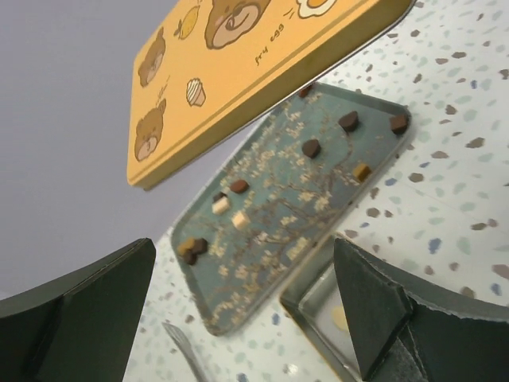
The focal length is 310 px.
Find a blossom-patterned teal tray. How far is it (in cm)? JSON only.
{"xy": [297, 195], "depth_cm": 50.9}
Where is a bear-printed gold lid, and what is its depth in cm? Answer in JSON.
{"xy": [221, 60], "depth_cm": 14.9}
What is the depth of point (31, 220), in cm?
58.7
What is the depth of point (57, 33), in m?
0.48
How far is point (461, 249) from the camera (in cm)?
32.9
